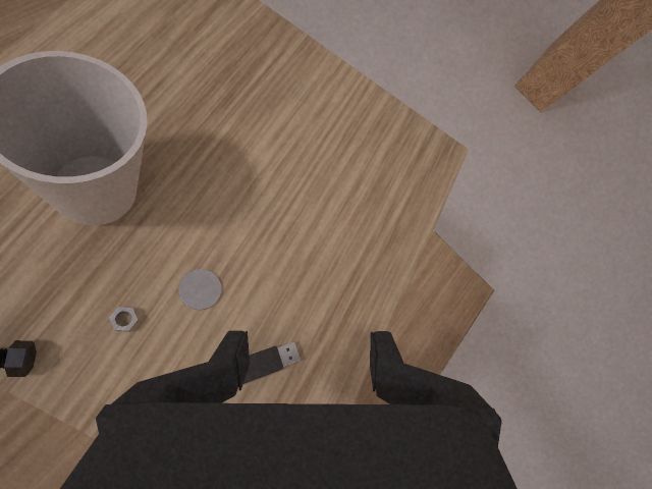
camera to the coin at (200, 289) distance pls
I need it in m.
Roughly 0.262 m.
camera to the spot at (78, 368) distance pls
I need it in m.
Roughly 0.231 m.
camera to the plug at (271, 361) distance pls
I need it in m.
Roughly 0.258 m.
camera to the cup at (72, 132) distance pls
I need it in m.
Roughly 0.242 m.
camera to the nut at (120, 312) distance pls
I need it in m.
Roughly 0.241 m.
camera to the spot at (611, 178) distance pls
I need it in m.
Roughly 1.455 m.
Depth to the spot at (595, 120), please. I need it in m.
It's 1.525 m away.
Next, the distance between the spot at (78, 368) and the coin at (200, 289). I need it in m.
Roughly 0.075 m in a straight line.
